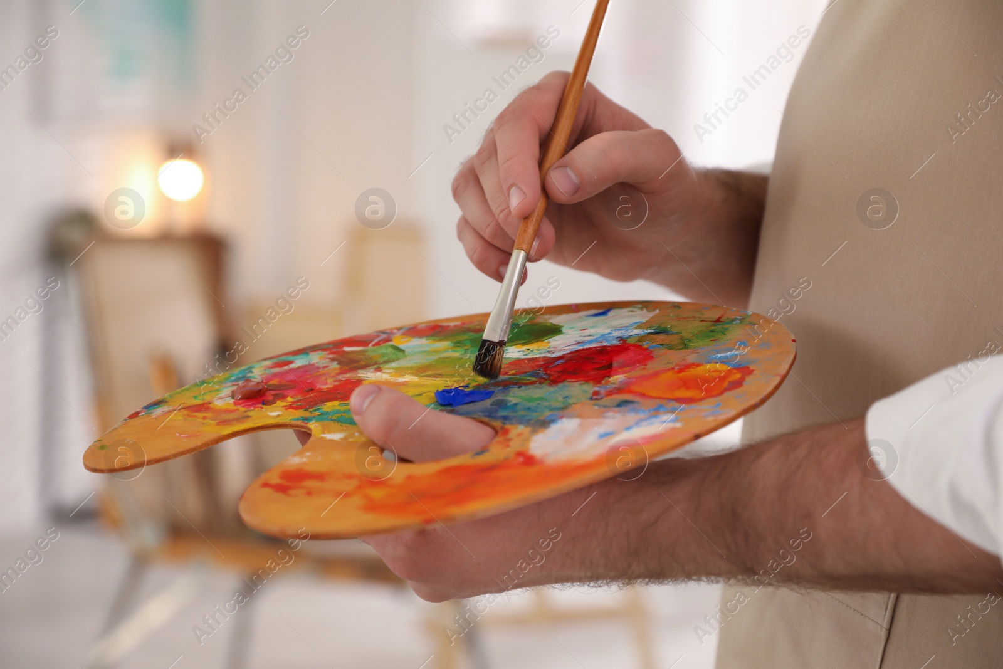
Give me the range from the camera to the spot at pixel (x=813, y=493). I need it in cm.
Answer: 46 centimetres
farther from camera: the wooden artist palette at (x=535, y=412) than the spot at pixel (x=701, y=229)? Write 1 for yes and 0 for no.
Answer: 0
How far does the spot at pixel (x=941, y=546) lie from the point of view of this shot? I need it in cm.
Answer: 42 centimetres
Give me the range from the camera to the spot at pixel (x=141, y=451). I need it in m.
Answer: 0.50 metres
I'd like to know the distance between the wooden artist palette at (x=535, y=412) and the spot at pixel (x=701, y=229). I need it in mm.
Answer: 294 millimetres
